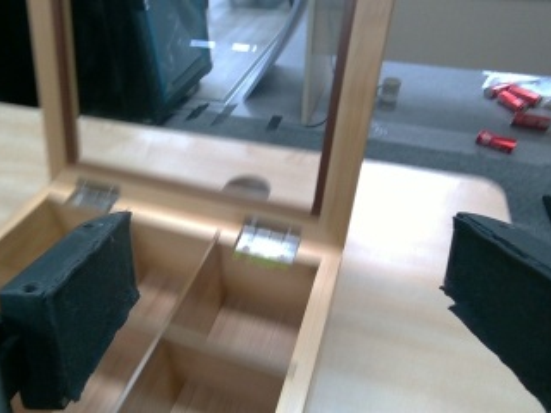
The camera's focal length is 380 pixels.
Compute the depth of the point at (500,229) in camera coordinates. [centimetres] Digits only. 8.3
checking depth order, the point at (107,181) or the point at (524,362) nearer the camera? point at (524,362)
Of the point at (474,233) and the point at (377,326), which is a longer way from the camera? point at (377,326)
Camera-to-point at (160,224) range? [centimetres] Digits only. 26.0
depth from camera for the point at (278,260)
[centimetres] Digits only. 24.0
